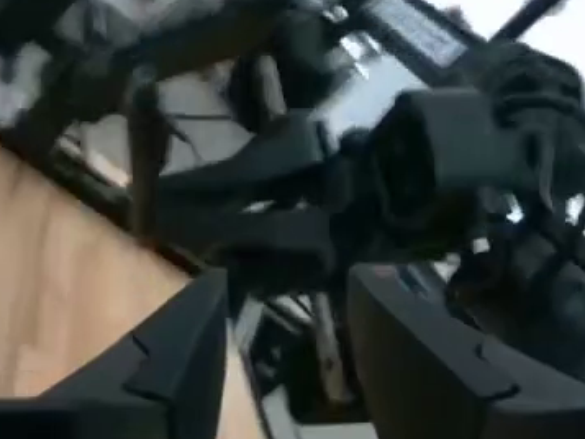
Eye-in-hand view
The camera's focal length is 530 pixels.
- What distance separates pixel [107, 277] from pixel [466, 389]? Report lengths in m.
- 0.583m
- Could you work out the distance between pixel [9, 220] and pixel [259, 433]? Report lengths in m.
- 0.357m
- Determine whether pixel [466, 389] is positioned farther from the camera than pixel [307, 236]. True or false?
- false
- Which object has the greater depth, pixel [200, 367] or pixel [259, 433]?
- pixel [259, 433]
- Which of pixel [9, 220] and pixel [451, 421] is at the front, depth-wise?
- pixel [451, 421]
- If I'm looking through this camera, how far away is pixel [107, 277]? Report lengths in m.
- 0.596m
